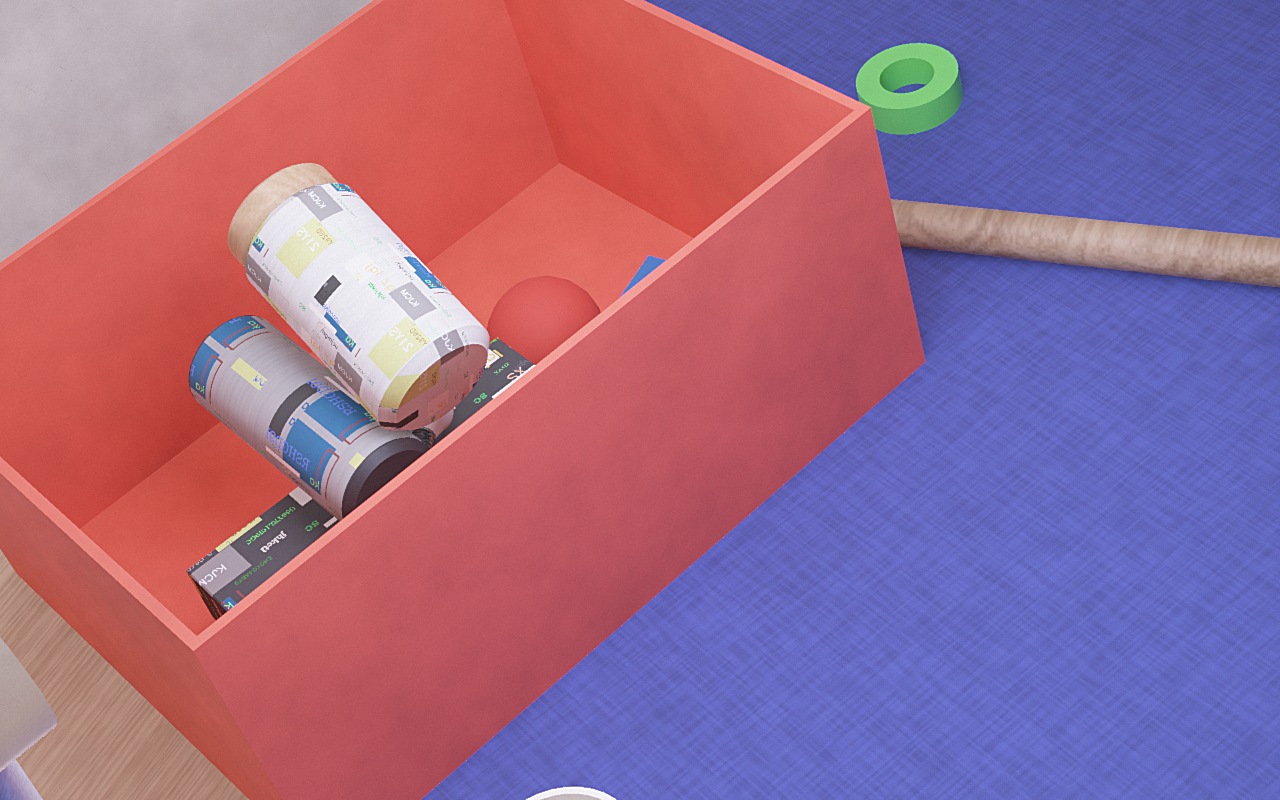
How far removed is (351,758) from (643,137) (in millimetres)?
408

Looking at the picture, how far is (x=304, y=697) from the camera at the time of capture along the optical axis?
3.281 feet

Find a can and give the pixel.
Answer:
[297,414]

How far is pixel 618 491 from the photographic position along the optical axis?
108.1 centimetres

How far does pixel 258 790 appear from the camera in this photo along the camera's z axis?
1.060 metres

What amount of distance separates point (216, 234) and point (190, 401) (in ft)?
0.324

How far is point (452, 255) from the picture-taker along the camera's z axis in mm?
1348

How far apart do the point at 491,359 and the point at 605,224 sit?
0.193 m

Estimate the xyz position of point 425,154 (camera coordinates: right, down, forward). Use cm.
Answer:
(-12.1, -13.9, 131.2)

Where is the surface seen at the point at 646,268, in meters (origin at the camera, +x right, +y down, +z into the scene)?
(0.003, -0.069, 1.216)

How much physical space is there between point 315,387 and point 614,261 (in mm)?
263

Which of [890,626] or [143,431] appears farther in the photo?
[143,431]

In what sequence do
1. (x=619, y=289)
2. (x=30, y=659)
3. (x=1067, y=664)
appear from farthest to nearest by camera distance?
(x=619, y=289) → (x=30, y=659) → (x=1067, y=664)

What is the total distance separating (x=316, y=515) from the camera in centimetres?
112.1

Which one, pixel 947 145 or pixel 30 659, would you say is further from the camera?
pixel 947 145

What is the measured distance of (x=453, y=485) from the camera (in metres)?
1.005

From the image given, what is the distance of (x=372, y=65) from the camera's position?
49.59 inches

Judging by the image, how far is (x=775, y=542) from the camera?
1140 millimetres
